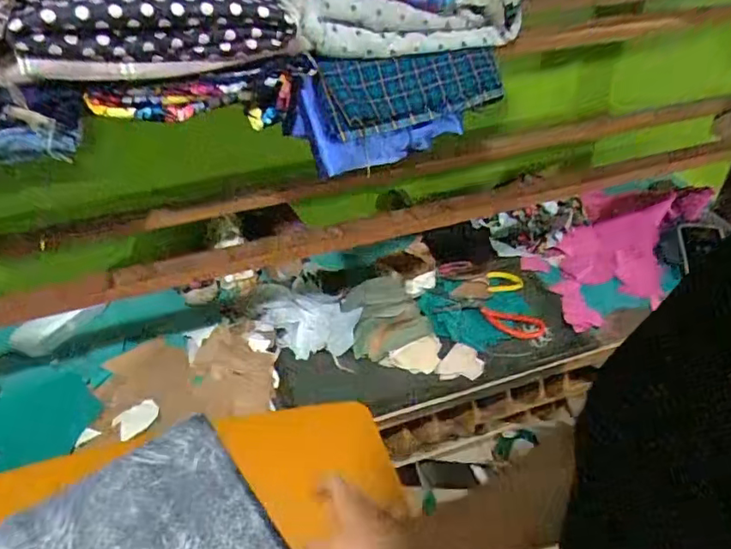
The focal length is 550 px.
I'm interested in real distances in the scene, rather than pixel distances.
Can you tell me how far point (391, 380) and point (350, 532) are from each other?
37.3 cm

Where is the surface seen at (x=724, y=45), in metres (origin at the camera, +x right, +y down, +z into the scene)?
(0.694, -0.443, 1.066)

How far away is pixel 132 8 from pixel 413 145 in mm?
329

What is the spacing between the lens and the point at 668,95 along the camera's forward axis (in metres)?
1.109

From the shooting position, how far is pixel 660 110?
1.122m

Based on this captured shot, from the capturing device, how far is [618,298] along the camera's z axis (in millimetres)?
1004

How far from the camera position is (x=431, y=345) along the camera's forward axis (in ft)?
3.010

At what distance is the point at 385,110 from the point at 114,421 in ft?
1.991

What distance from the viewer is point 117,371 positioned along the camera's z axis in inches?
34.15

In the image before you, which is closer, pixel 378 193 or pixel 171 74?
pixel 171 74

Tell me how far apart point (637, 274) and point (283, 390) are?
688 mm

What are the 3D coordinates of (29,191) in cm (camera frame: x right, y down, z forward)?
(-56.1, -13.8, 92.2)

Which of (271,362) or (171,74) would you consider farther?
(271,362)

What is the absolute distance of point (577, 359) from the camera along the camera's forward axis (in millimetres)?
925

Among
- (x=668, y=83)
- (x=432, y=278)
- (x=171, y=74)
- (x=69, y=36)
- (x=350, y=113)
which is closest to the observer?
(x=69, y=36)

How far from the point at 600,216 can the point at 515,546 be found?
31.18 inches

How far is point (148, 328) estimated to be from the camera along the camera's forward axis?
39.47 inches

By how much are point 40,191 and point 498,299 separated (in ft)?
2.610

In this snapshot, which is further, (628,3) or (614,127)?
(614,127)

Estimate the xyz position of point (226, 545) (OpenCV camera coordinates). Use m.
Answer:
(-0.146, 0.287, 0.583)

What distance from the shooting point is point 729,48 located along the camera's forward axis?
107.8 centimetres

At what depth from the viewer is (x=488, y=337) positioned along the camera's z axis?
929 millimetres

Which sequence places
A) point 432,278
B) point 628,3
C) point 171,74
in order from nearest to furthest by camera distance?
point 171,74, point 628,3, point 432,278
